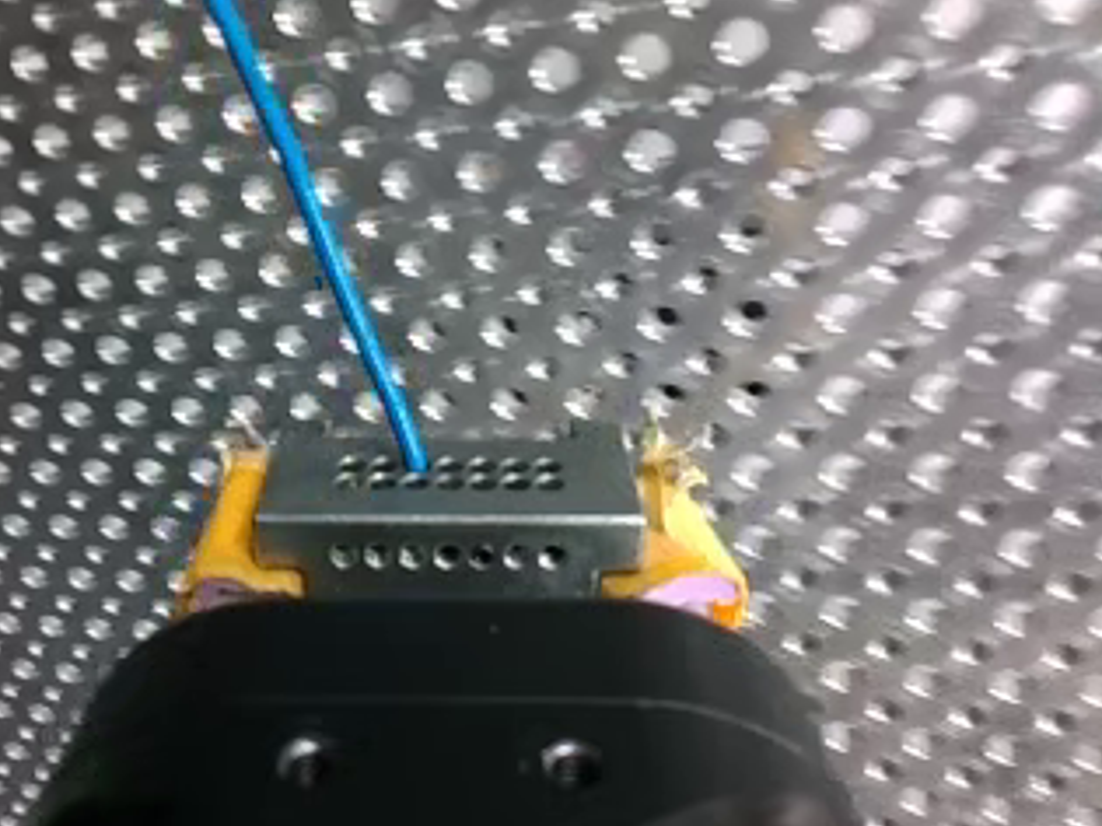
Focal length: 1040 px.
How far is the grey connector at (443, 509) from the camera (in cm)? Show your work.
Real size ≈ 4.4 cm
Endpoints: (257, 509), (641, 509)
Apparent size = 641 − 257 = 384 px
Depth = focal length × real size ÷ apparent size = 1040 × 4.4 ÷ 384 = 11.9 cm
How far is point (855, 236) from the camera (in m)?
0.225
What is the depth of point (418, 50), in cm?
23.8
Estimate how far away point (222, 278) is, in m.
0.283
